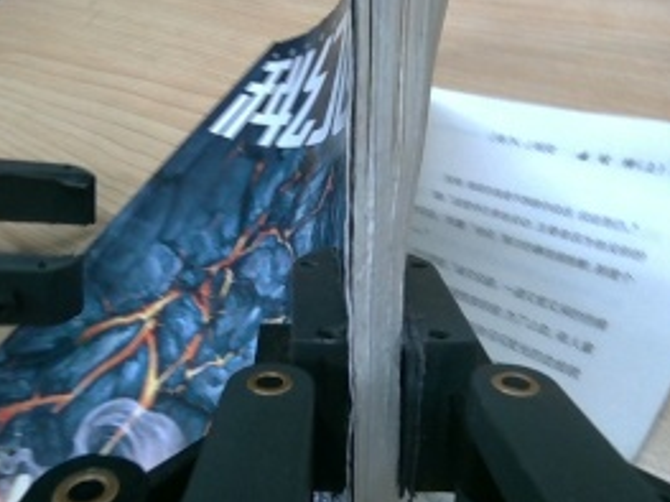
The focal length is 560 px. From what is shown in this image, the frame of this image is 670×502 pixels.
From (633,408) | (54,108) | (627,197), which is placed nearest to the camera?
(633,408)

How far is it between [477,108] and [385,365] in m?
0.136

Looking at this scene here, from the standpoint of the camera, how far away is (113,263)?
0.196 metres

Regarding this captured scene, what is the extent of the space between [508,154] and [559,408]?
0.122m

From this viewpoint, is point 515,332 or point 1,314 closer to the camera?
point 515,332

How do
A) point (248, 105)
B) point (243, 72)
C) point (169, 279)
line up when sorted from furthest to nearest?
point (243, 72), point (248, 105), point (169, 279)

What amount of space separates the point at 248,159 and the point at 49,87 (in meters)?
0.187

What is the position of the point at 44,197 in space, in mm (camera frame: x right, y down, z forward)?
(-112, -21, 207)

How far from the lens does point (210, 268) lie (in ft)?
0.579

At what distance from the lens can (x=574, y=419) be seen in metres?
0.063

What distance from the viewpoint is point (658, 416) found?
0.121m

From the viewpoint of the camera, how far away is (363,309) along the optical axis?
0.075 m

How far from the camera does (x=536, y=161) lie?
0.169 m

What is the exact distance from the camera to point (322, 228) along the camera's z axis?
0.169m

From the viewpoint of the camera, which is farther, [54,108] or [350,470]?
[54,108]

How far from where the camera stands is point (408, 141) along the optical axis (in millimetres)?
71

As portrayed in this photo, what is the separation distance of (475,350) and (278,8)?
242 mm

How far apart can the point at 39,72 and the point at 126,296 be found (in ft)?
0.742

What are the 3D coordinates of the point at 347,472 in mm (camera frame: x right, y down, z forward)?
(2, 32, 78)

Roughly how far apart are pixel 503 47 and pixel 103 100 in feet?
0.655

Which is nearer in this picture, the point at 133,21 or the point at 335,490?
the point at 335,490

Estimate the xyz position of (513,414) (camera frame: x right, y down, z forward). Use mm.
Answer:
(20, 19, 64)

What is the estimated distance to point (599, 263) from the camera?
14.4cm
